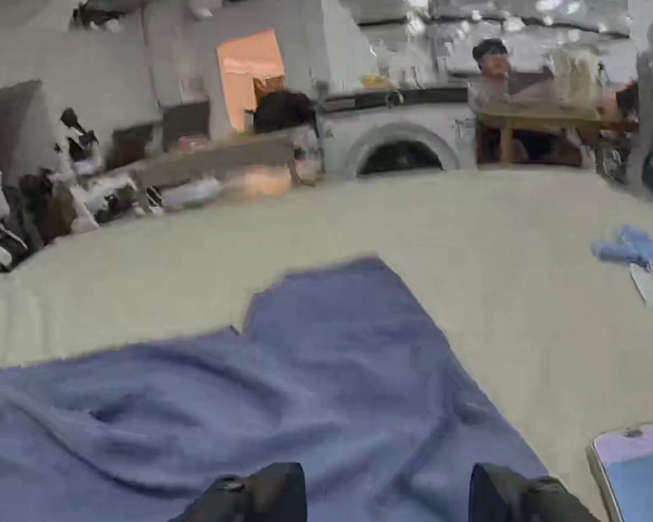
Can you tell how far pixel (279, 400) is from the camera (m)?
0.276m
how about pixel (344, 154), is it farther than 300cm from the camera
No
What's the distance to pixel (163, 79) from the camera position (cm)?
546.1cm
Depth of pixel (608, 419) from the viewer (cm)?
18.8cm
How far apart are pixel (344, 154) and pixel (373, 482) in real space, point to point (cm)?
132.1cm
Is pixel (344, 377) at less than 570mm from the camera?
Yes
